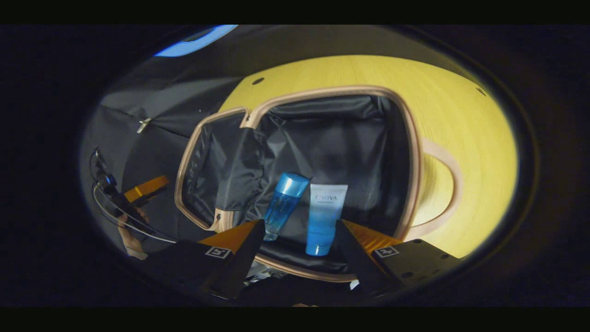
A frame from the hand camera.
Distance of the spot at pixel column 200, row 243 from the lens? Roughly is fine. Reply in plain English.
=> 3 inches or so.
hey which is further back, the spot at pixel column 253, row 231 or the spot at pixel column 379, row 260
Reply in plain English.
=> The farther one is the spot at pixel column 253, row 231.
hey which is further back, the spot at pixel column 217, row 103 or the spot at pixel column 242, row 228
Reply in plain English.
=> The farther one is the spot at pixel column 217, row 103.
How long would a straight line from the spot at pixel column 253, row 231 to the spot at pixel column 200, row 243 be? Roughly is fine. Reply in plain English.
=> Around 2 inches, point to point.
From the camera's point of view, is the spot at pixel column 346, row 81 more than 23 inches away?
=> No.
